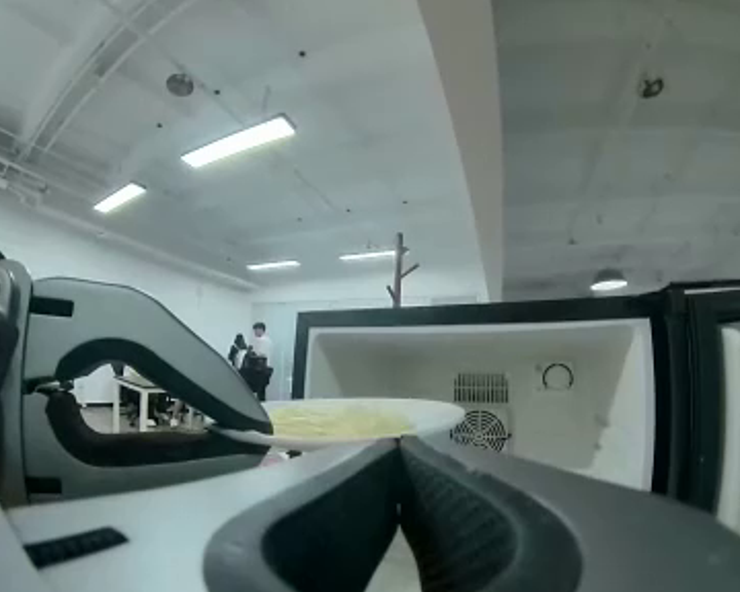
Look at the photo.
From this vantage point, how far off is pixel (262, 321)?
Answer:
6.116 m
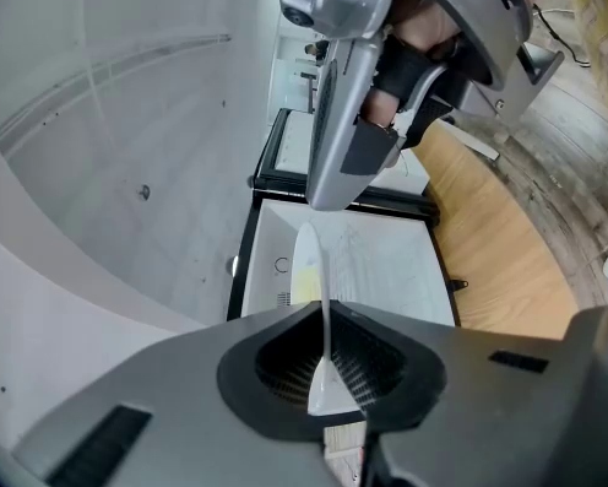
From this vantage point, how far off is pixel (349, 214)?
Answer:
0.391 m
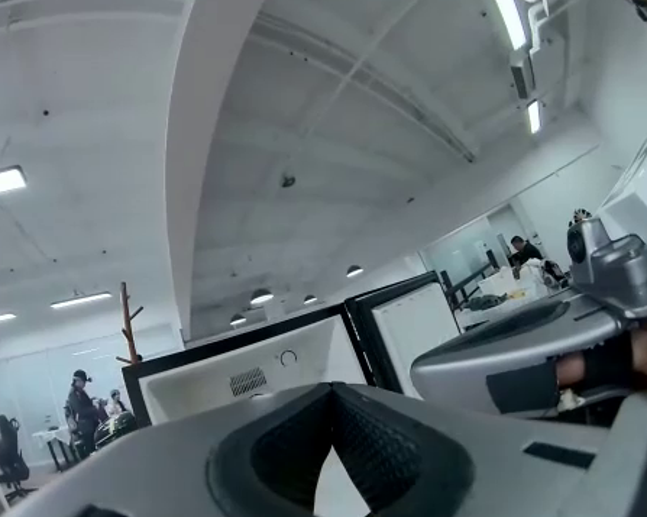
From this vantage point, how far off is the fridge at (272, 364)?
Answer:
0.503 m
